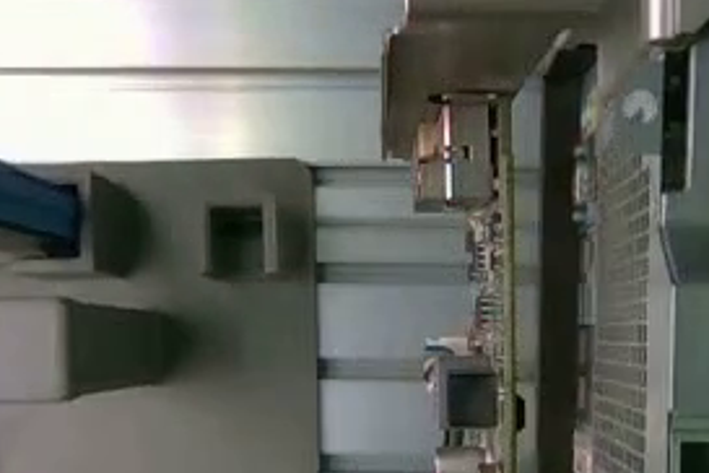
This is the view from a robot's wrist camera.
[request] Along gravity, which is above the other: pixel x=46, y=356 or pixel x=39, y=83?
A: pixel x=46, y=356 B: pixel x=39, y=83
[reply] A
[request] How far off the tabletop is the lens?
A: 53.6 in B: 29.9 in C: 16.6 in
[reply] C
